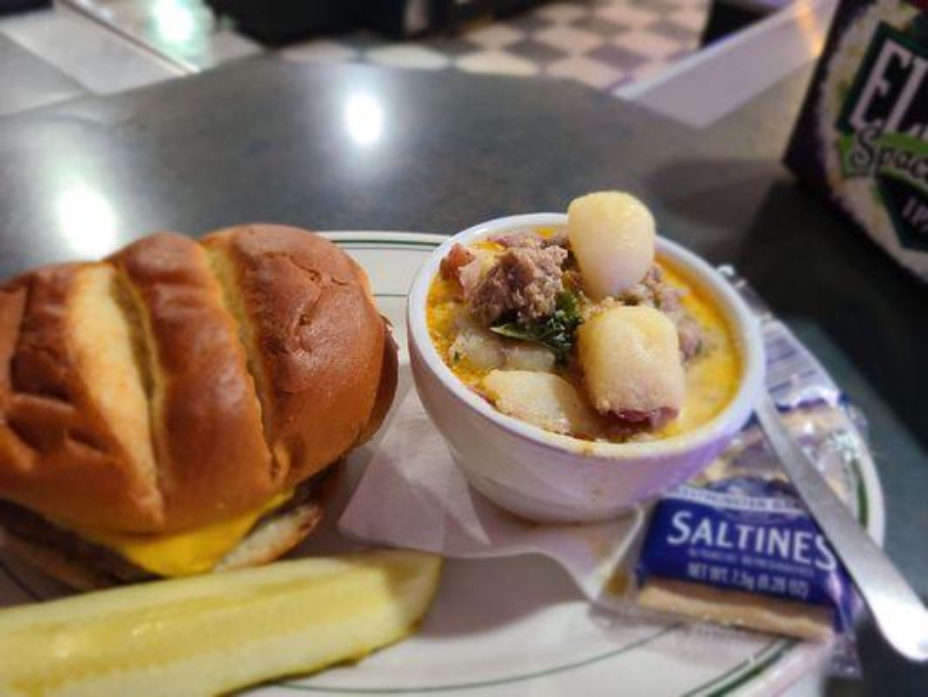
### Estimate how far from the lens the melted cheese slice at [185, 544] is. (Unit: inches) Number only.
13.8

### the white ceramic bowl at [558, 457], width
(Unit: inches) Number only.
3.6

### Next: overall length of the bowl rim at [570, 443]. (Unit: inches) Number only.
4.1

